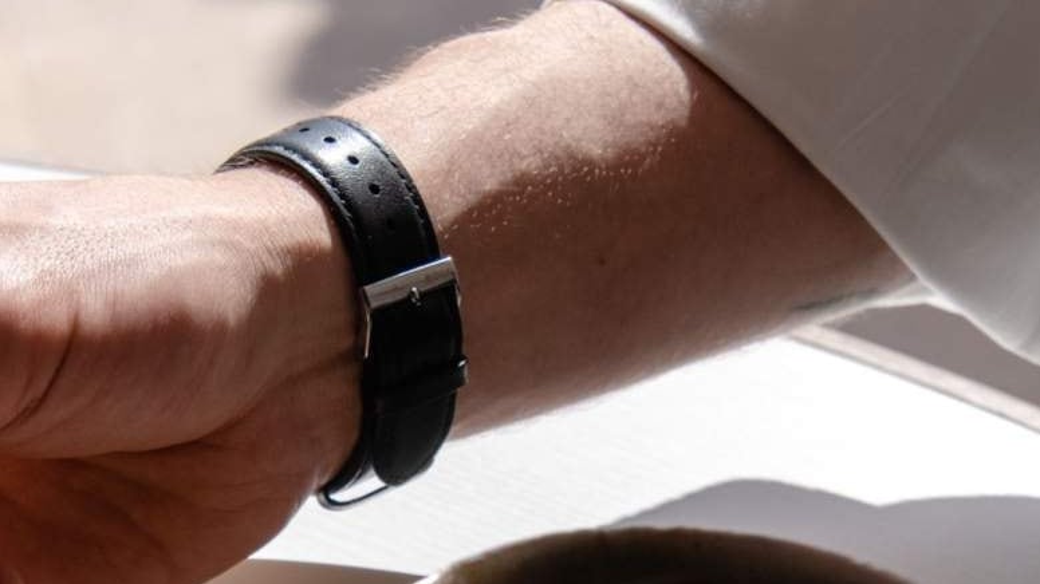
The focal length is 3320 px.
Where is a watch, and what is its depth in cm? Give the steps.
Position in the image: (383, 299)
Edge pixels: (343, 121), (418, 473)
Size in the image = √((418 − 343)² + (473 − 121)²) = 360 px
True size ≈ 7.2 cm
Depth = focal length × true size ÷ size in the image = 3320 × 7.2 ÷ 360 = 66.4 cm
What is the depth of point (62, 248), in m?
0.61
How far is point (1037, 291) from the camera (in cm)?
71.2
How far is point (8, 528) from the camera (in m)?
0.69
